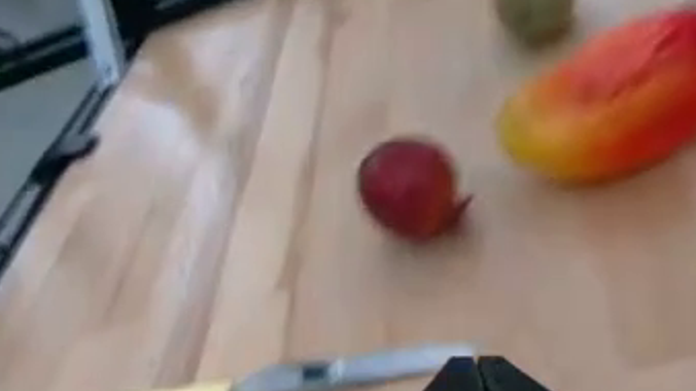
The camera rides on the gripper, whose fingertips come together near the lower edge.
If we only count the gripper's forward direction, how far is the red-orange-yellow oblong fruit from the fingertips?
Answer: 19.6 centimeters.
Relative to the gripper's current aim, how far over and up or down is the red-orange-yellow oblong fruit?
Answer: Right 8.5 centimeters; up 2.6 centimeters.
